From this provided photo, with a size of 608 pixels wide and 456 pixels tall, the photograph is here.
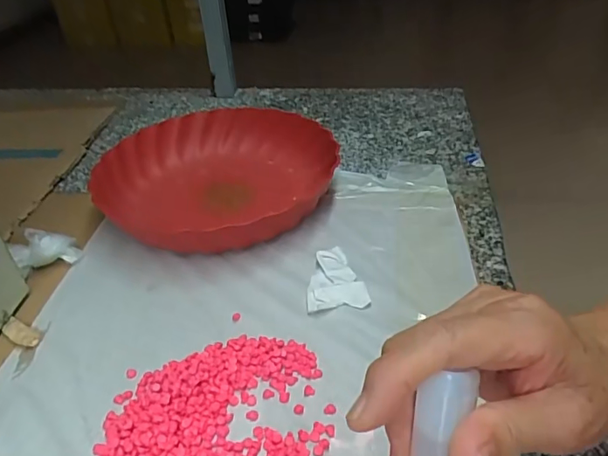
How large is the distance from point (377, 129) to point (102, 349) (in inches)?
17.83

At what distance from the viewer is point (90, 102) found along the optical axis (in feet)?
2.697

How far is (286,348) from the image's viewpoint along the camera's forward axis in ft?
1.161

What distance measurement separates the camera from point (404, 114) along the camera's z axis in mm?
710

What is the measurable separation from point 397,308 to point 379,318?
0.060 feet

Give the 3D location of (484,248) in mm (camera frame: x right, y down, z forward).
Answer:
(167, 19, 453)

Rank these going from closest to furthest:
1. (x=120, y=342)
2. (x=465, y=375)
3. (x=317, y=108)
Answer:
(x=465, y=375) < (x=120, y=342) < (x=317, y=108)

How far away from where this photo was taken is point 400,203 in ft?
1.660

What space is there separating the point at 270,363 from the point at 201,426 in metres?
0.062

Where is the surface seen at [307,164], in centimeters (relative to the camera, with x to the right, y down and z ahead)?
(0.3, -7.1, 55.1)

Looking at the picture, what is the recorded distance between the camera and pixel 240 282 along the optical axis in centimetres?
42.1

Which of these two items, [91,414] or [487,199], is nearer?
[91,414]

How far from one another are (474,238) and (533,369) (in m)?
0.290

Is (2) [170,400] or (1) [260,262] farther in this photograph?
(1) [260,262]

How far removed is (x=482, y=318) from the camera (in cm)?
18.8

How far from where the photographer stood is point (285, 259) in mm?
440

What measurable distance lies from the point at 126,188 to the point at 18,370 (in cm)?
22.6

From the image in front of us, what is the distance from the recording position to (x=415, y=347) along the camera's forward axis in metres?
0.179

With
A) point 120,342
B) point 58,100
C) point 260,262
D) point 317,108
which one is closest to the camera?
point 120,342

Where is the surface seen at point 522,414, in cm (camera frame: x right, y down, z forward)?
(8.3, 7.0, 18.5)

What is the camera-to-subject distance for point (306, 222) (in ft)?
1.583

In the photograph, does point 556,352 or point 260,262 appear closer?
point 556,352

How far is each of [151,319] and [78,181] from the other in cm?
29.6
